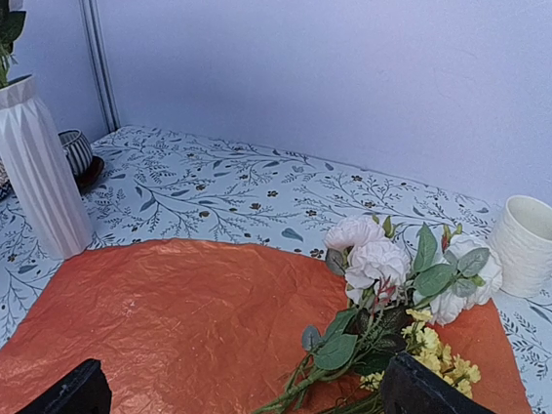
**Question:** One statement says the white ribbed vase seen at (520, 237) is right of the image centre; another says it is left. Which should be accepted, the second or the first?
**Answer:** The first.

**Question:** Which direction, right or left, do you sweep the white ribbed vase to get it farther from the gripper, as the camera sees it?
**Answer:** Right.

